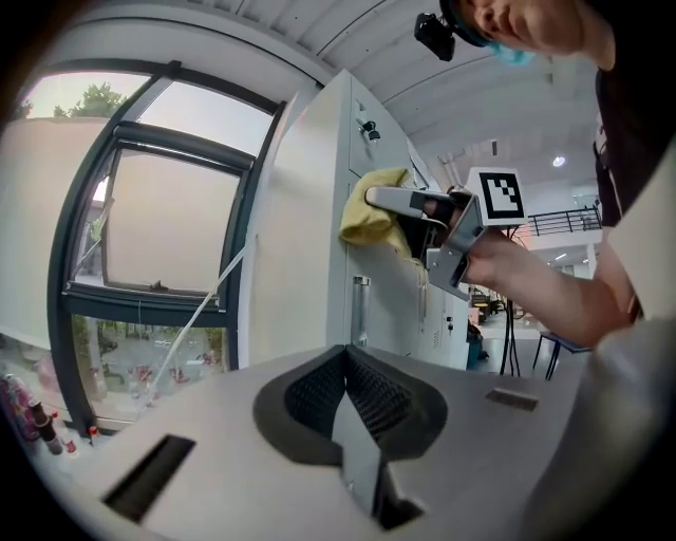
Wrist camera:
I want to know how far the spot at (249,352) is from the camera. 450 millimetres
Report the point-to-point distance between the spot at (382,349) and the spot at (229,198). 1049 millimetres
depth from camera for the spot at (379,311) 271 millimetres
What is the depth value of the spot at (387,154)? 364 millimetres
